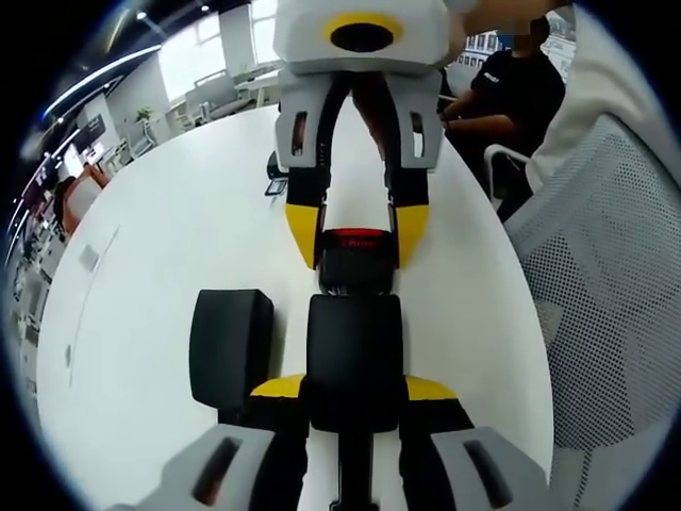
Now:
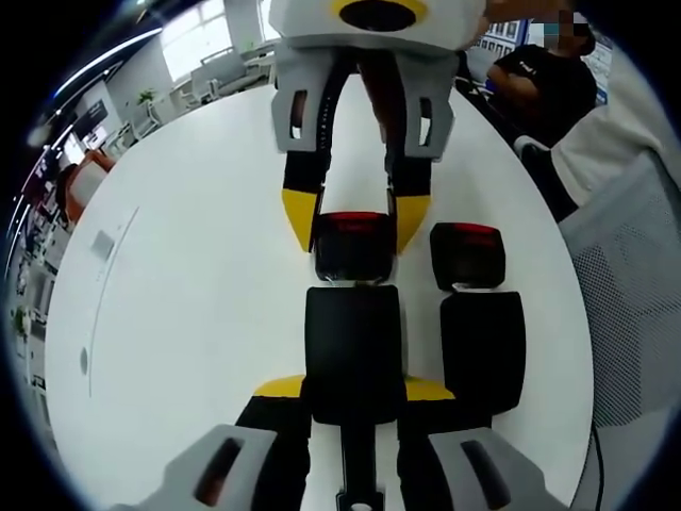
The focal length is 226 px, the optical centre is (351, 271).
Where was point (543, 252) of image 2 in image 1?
[474, 254]
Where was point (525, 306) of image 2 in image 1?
[435, 312]
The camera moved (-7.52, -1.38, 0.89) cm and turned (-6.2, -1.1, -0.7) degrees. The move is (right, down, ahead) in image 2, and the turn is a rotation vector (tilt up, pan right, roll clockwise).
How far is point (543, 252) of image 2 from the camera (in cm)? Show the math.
Same point in image 1: (474, 254)
Lens distortion: too large to triangulate
Estimated depth ≈ 15.8 cm
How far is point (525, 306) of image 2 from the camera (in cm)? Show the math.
Same point in image 1: (435, 312)
Lens distortion: too large to triangulate
Estimated depth ≈ 13.6 cm
